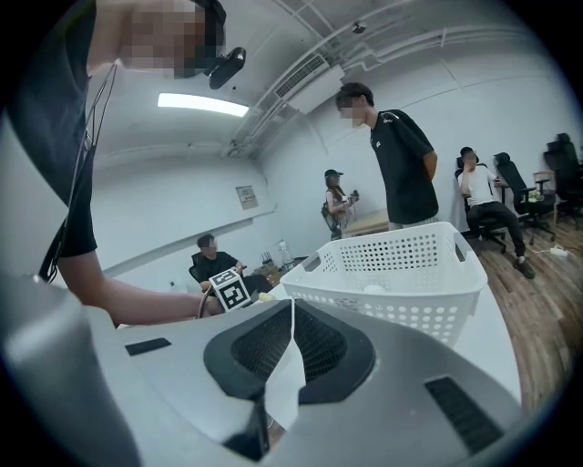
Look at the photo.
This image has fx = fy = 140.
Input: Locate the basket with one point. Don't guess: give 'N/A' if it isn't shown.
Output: (400, 274)
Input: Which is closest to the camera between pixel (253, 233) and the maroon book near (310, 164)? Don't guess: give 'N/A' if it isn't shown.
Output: N/A
